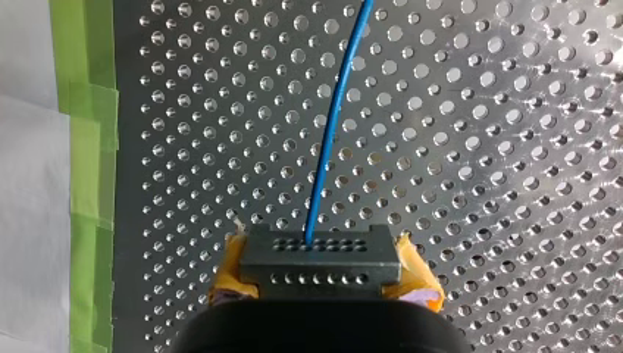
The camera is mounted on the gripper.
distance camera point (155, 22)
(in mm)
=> About 304 mm.
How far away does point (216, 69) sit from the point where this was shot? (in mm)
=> About 305 mm.
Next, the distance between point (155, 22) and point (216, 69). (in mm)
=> About 52 mm.
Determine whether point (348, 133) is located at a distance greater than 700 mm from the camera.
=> No.
